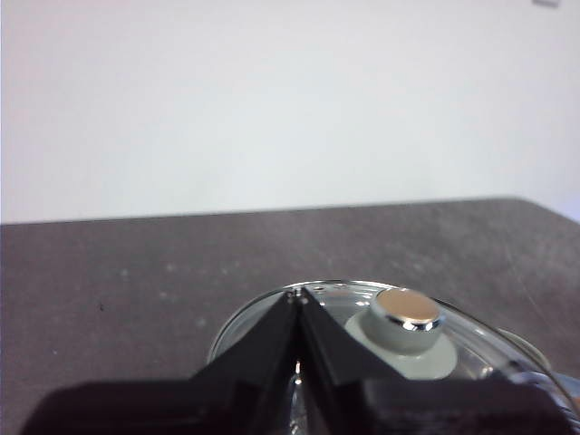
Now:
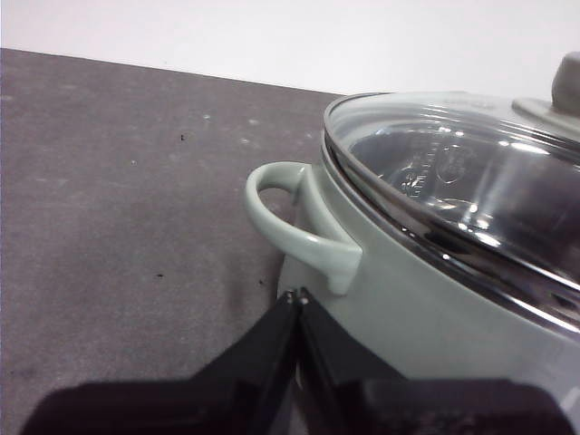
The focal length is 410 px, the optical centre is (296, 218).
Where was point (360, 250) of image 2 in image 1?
out of view
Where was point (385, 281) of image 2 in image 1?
out of view
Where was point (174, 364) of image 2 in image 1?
out of view
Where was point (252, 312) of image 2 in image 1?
out of view
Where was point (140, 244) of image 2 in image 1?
out of view
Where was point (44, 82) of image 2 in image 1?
out of view
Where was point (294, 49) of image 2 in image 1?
[202, 182]
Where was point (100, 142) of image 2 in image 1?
[19, 335]
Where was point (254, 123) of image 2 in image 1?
[171, 269]
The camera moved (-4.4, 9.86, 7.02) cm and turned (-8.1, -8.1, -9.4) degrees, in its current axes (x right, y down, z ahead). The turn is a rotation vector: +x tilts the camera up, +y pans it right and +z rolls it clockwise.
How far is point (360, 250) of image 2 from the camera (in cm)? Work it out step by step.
Match in image 1: out of view, so can't triangulate
Depth ≈ 16.3 cm
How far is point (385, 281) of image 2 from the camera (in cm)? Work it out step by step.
Match in image 1: out of view, so can't triangulate
Depth ≈ 15.8 cm
